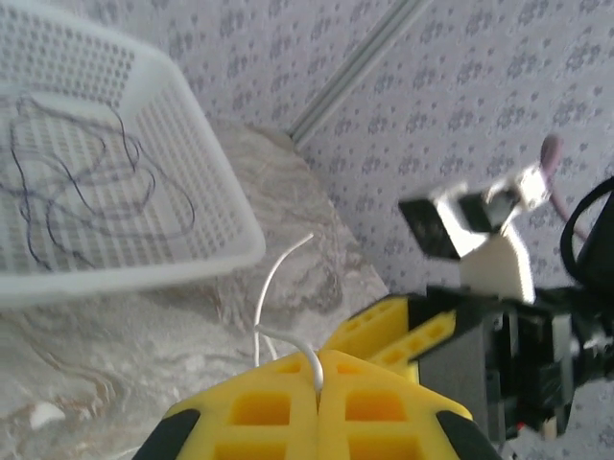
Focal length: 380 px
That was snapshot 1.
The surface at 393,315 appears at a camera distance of 0.218 metres.
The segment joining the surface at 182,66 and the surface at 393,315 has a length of 0.566 metres.
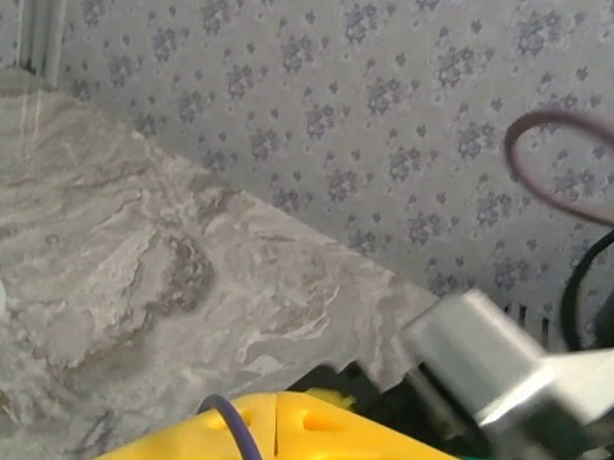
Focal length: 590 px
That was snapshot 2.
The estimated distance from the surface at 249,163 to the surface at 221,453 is 0.732 metres.
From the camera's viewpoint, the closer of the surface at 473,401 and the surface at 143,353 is the surface at 473,401.
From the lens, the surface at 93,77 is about 0.816 metres away.
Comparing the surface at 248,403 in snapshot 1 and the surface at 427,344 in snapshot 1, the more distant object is the surface at 427,344 in snapshot 1.
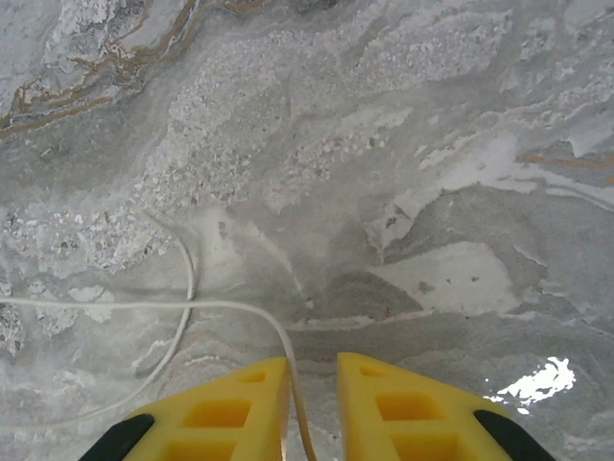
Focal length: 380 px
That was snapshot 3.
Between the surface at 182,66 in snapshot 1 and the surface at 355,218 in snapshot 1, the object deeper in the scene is the surface at 355,218 in snapshot 1.
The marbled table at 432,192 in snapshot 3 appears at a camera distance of 0.102 metres.
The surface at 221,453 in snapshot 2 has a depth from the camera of 0.072 metres.
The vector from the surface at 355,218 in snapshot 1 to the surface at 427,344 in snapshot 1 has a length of 0.700 metres.
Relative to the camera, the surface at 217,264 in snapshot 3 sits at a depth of 0.113 metres.
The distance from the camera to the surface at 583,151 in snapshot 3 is 0.095 metres.
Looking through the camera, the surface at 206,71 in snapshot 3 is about 0.114 metres away.
